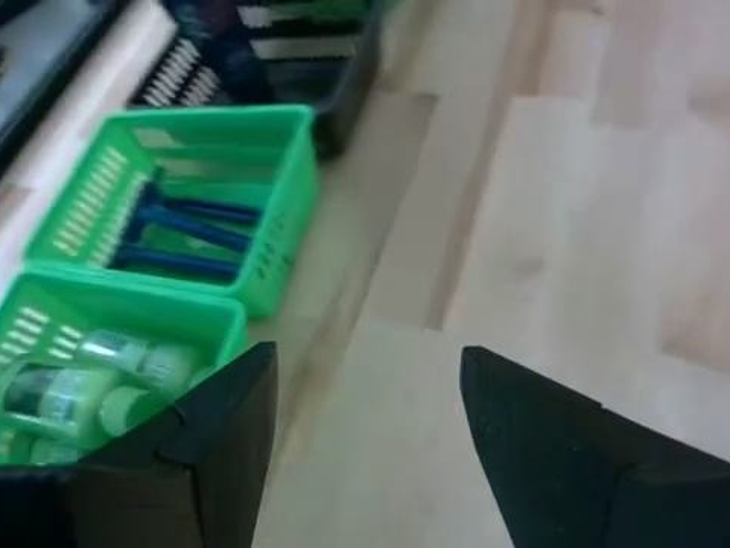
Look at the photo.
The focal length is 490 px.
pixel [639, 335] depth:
9 inches.
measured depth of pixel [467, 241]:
10 inches.
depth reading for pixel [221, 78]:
12 inches.
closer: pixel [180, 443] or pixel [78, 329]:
Pixel [180, 443].
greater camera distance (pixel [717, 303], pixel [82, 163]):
Pixel [82, 163].
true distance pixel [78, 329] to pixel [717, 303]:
13 inches.
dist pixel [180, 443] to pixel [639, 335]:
8 inches.
